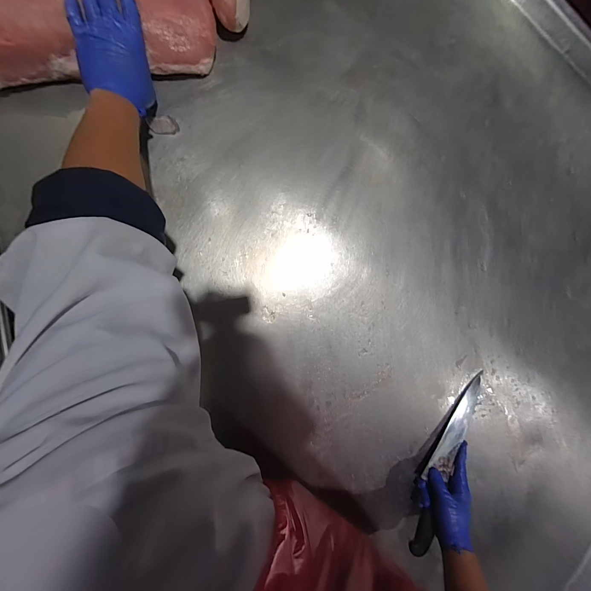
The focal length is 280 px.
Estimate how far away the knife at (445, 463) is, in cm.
55.2
